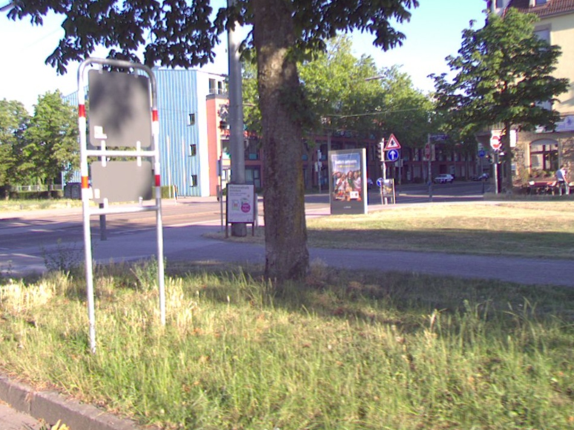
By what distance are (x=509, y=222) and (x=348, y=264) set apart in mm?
8920

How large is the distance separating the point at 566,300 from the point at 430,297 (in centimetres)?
130

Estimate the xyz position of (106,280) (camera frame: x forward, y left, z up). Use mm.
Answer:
(8269, 2517, -890)

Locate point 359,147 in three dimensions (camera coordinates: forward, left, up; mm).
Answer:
(80963, -9476, 8683)

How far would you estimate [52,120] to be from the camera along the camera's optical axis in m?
54.1

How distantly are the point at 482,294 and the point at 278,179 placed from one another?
2.48 m

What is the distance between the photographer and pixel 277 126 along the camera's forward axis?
21.5ft

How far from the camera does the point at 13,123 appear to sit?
5880cm

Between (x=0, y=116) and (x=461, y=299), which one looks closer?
(x=461, y=299)

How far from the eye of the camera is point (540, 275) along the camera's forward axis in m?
7.91

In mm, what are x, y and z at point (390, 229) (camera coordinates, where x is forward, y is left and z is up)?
(15872, -2626, -349)

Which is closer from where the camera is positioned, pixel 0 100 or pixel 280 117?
pixel 280 117

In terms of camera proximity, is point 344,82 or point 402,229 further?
point 344,82

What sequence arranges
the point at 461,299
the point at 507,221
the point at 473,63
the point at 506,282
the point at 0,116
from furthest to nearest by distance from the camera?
the point at 0,116, the point at 473,63, the point at 507,221, the point at 506,282, the point at 461,299

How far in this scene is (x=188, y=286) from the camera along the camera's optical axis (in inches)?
284

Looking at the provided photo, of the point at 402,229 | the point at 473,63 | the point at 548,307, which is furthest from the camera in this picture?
the point at 473,63

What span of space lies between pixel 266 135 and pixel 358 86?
63.2 m

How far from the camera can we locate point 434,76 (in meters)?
31.4

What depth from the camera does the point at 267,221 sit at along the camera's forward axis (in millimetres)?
6800

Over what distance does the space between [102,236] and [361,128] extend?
53.1 metres

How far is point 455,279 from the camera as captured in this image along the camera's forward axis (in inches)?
291

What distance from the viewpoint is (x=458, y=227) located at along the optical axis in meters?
16.0

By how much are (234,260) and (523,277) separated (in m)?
4.61
